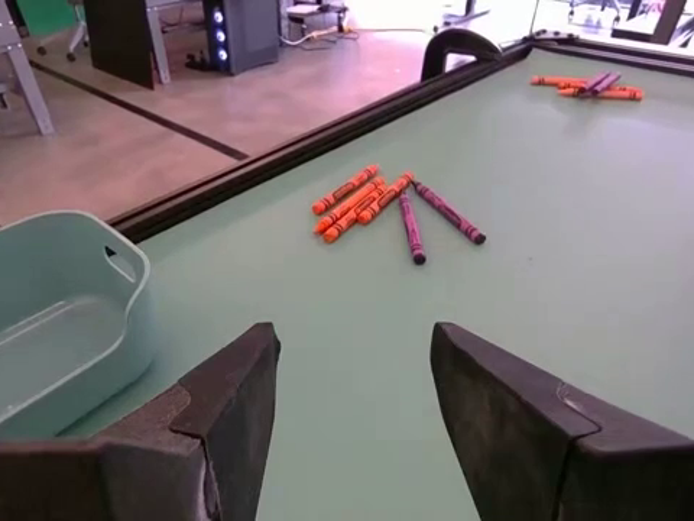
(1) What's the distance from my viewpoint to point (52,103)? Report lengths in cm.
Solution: 234.7 centimeters.
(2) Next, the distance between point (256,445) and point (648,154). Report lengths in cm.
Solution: 49.2 centimeters.
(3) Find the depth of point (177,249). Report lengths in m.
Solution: 0.327 meters.
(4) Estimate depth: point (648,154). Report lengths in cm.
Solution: 45.4 centimeters.
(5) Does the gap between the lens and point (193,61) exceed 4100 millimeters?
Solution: No.
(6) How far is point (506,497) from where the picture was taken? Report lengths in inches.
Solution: 3.0 inches.
